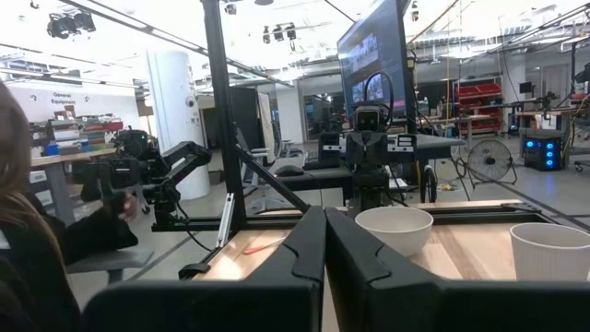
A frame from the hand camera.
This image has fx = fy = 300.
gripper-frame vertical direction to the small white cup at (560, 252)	down
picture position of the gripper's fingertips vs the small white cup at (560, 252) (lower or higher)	higher
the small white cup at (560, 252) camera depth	0.343 metres
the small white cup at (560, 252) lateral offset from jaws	0.294 metres to the right
